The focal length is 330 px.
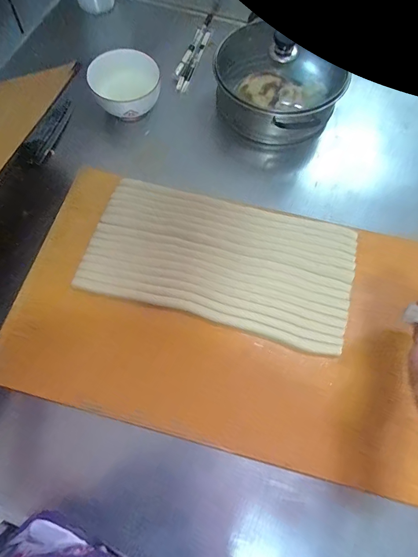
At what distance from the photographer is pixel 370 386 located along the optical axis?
483 mm

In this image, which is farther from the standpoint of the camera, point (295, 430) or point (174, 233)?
point (174, 233)

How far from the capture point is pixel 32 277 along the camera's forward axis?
55.1 cm

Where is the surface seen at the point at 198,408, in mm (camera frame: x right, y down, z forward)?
(-16, 204, 521)

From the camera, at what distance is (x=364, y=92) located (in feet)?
2.348

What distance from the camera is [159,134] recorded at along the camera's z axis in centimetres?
73.8

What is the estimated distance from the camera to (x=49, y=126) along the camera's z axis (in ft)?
2.167

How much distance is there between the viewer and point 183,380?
0.541 m

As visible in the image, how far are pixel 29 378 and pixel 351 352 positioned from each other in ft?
1.608

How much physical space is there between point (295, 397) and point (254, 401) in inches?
2.39

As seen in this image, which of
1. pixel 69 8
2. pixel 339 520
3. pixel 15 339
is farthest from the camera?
pixel 69 8

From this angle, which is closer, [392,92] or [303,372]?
[303,372]

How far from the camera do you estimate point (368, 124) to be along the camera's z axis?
0.717m

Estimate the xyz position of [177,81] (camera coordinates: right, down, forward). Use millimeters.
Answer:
(-71, -441, 745)

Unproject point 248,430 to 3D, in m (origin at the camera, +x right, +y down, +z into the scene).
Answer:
(0.059, 0.225, 0.494)

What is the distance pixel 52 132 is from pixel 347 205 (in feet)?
1.965

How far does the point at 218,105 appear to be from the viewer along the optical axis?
73.5 centimetres

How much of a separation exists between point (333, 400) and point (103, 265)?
1.381 feet

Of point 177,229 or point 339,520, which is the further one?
point 177,229

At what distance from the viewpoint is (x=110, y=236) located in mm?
586

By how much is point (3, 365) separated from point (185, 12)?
94.9 cm

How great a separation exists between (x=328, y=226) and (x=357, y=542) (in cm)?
46.5

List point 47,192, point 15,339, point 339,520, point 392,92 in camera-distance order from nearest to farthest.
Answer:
1. point 339,520
2. point 15,339
3. point 47,192
4. point 392,92
